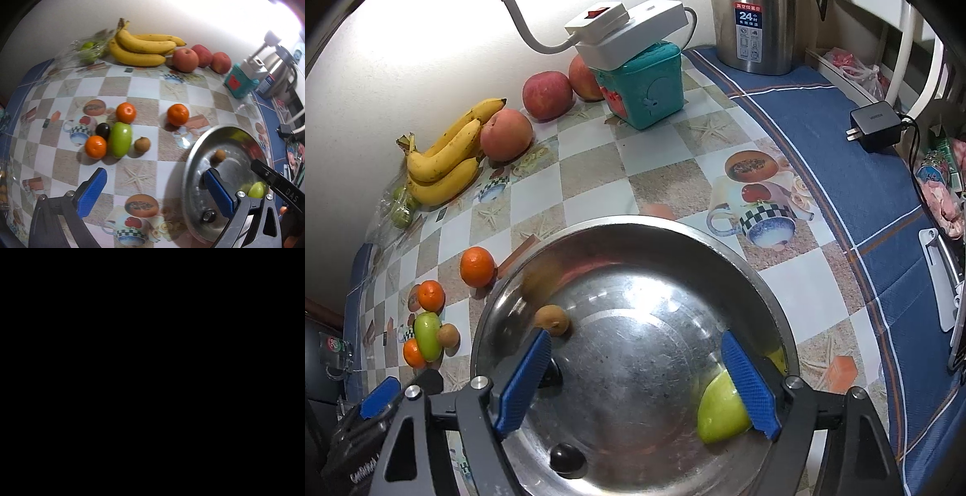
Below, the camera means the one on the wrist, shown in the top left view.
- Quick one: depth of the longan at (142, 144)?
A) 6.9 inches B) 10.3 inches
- A
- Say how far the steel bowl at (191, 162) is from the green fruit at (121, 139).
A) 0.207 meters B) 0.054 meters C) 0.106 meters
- C
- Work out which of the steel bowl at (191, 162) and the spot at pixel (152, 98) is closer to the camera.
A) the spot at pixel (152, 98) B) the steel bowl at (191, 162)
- B
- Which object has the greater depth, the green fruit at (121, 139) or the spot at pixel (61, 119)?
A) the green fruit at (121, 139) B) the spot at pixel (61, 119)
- B
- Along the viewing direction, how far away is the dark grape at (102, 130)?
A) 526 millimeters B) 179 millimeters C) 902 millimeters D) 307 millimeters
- B
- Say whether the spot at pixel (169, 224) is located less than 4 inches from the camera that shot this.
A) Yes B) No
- B
